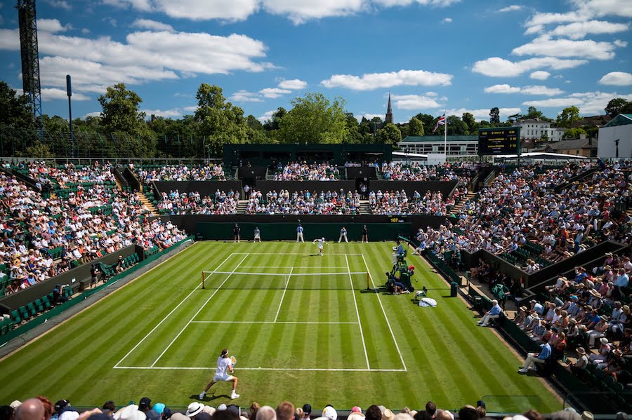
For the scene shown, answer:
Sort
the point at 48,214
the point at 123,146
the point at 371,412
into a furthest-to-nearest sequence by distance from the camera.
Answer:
the point at 123,146, the point at 48,214, the point at 371,412

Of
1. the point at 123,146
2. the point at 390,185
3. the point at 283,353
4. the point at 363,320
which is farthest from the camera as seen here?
the point at 123,146

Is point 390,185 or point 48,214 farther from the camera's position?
point 390,185

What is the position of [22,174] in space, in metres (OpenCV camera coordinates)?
(-21.58, -2.64, 32.06)

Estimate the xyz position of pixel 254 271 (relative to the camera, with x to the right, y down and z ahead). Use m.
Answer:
(-3.69, 3.71, 26.16)

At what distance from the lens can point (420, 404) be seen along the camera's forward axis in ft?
37.8

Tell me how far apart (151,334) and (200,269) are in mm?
10341

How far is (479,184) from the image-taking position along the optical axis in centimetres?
4288

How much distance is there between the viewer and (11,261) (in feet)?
69.4

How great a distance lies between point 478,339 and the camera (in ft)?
52.6

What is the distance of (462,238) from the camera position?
2877 centimetres

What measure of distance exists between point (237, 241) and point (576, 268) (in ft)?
83.4

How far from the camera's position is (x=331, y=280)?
24234mm

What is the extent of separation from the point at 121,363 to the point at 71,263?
479 inches

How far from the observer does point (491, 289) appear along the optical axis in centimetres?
2228

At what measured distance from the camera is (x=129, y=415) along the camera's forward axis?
695 centimetres

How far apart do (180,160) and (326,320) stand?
38989 mm

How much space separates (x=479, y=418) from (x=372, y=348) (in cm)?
963

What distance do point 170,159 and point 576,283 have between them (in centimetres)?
4426

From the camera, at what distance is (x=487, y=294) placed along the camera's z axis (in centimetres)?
2175

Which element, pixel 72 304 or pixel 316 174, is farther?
pixel 316 174

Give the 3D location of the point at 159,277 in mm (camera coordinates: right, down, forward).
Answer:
(-8979, 3857, 24922)

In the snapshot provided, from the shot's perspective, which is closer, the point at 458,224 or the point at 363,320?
the point at 363,320
